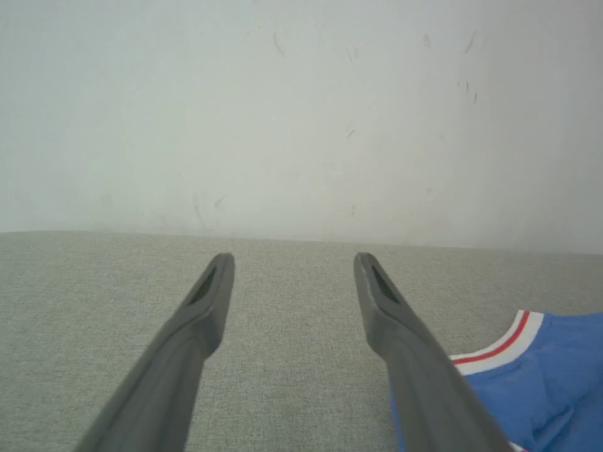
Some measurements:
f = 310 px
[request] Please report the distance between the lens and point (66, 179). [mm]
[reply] 481 millimeters.
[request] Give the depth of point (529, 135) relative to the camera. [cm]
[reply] 49.2 centimeters.
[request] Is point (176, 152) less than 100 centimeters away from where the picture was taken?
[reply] Yes.
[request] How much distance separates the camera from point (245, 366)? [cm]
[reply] 21.9 centimeters.
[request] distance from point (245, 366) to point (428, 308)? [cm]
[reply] 17.6 centimeters.
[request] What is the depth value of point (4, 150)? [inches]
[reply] 17.8 inches.
